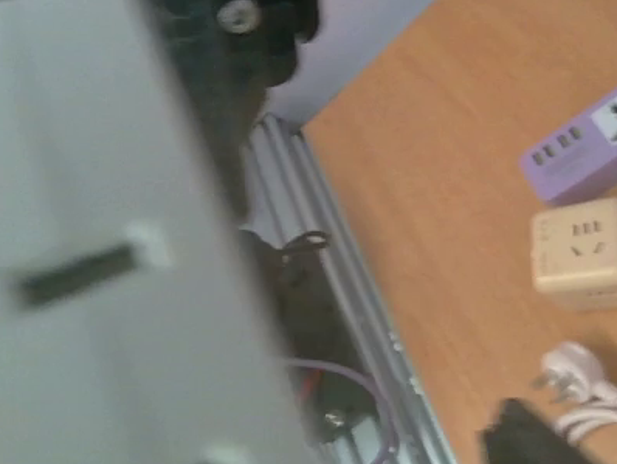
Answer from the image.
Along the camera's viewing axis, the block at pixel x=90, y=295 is 3.4 cm out.
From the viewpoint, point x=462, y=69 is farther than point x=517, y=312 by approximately 13.1 cm.
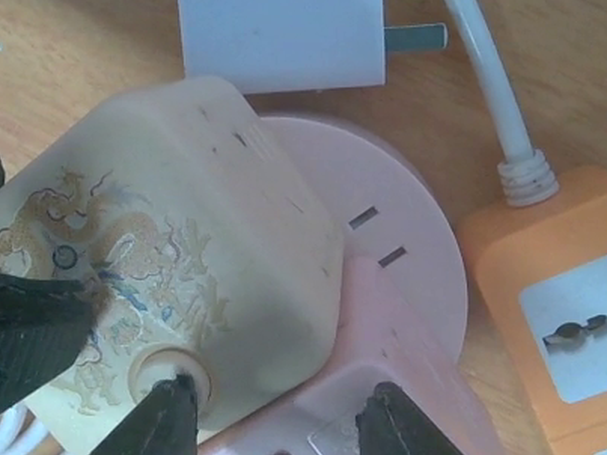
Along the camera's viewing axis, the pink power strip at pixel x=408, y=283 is 15.4 cm out.
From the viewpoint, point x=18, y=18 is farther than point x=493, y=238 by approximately 2.3 cm.
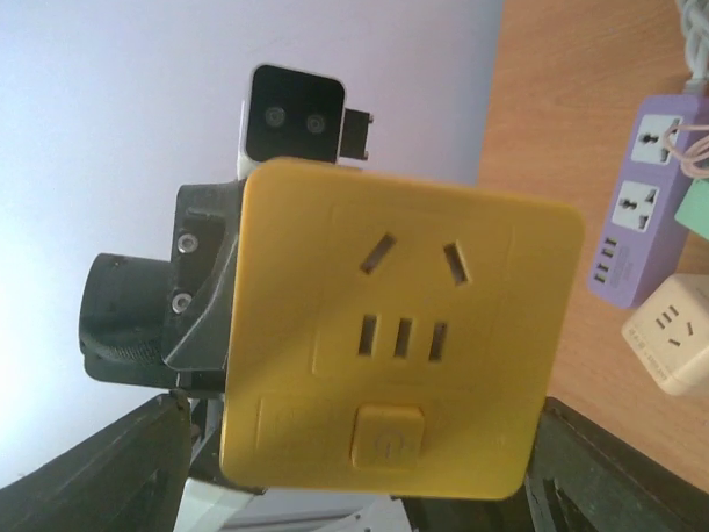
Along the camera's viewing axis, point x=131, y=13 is 53.2 cm out.
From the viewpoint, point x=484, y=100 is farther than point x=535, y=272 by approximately 58.4 cm.
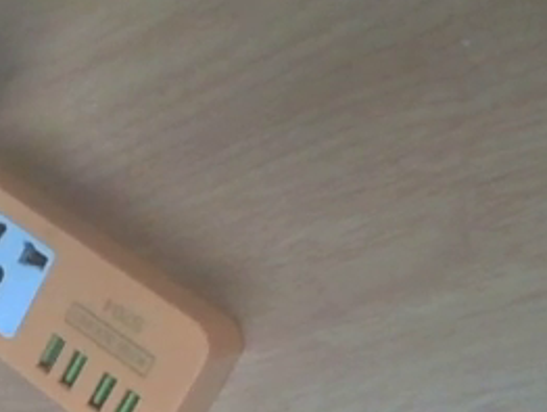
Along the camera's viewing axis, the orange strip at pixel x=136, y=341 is 24.9 cm out.
